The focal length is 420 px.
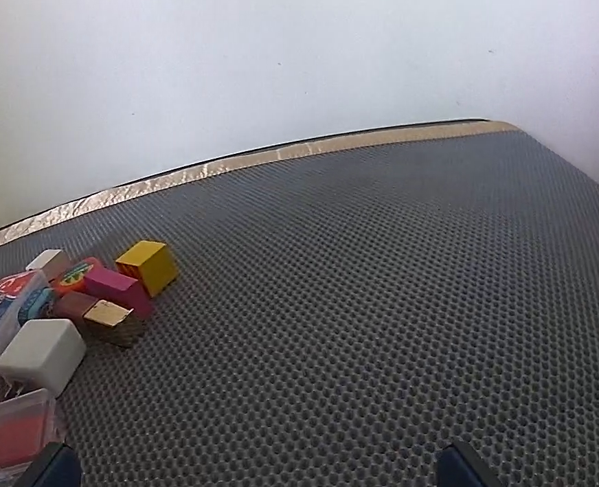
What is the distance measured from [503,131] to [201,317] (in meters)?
0.42

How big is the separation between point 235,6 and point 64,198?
0.34 m

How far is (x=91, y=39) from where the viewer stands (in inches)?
16.62

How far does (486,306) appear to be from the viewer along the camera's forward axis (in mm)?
231

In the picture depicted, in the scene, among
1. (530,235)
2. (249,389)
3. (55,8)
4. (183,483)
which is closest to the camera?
(183,483)

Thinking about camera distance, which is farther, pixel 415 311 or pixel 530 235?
pixel 530 235

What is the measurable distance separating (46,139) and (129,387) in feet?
1.37

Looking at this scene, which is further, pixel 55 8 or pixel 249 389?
pixel 55 8

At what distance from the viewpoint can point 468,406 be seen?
6.91 inches

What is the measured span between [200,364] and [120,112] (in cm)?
38.1

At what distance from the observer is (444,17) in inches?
17.46

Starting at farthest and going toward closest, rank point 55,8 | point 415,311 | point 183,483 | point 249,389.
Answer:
point 55,8 > point 415,311 > point 249,389 > point 183,483

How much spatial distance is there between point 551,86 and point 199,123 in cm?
47.4

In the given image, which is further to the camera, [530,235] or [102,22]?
[102,22]

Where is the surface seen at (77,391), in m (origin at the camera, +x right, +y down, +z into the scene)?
(-0.134, 0.085, 0.219)

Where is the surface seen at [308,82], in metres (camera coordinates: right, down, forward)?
(0.014, -0.194, 0.483)

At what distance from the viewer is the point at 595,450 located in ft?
0.46

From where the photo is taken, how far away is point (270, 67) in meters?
0.47

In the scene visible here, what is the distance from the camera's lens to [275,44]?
0.46 metres

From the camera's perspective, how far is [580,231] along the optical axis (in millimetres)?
281

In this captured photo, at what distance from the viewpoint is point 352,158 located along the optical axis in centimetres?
44.0

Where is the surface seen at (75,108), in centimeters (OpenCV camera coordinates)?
(-27.3, -18.4, 46.4)

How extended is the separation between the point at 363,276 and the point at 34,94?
0.47m
